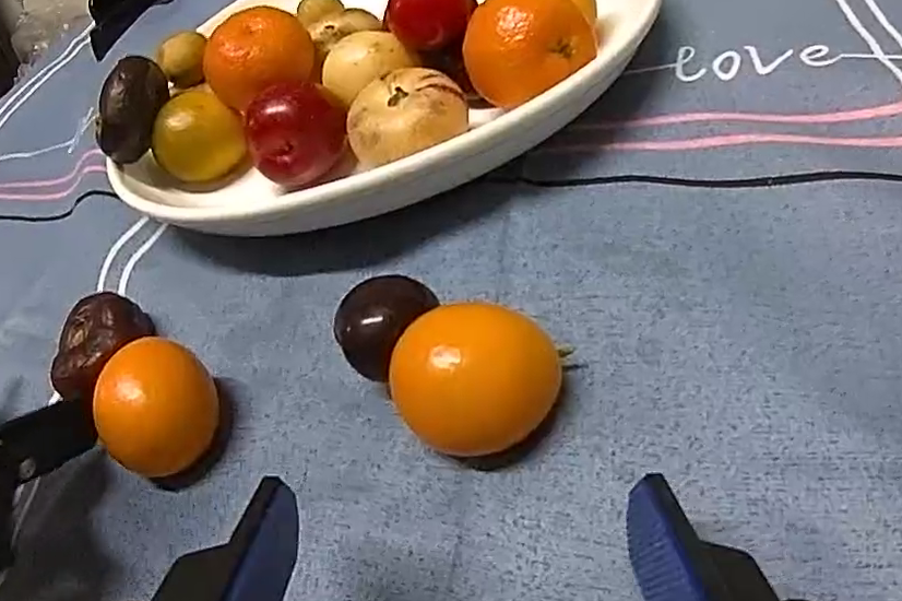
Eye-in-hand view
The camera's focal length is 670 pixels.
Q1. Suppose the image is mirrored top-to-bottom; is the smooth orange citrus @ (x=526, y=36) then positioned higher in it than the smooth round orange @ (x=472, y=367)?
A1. no

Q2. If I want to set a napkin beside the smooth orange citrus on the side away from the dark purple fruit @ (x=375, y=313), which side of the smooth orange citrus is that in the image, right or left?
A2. right

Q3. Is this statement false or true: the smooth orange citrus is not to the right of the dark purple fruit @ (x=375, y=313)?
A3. false

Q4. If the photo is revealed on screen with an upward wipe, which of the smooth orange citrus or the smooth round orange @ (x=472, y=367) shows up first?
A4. the smooth round orange

